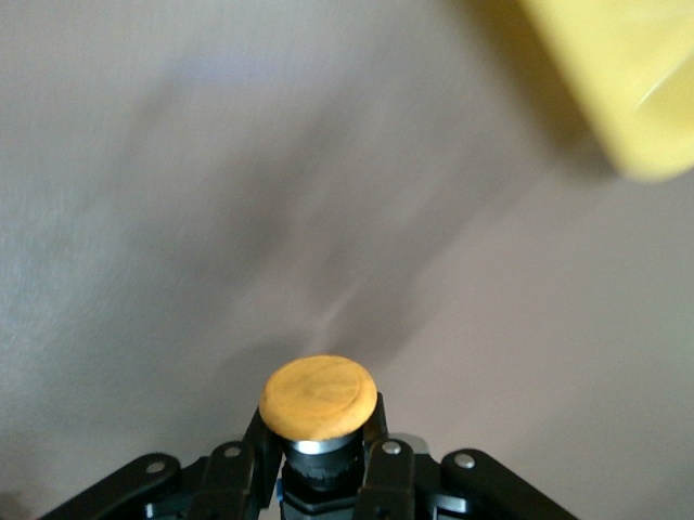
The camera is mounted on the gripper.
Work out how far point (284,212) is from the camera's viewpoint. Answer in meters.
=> Approximately 0.176m
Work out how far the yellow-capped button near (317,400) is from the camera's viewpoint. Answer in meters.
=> Approximately 0.131m
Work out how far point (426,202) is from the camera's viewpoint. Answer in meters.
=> Approximately 0.189m
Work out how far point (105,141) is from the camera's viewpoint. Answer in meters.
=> Approximately 0.148m
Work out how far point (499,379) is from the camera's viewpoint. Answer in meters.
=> Approximately 0.255m
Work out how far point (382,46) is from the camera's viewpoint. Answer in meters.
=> Approximately 0.156m
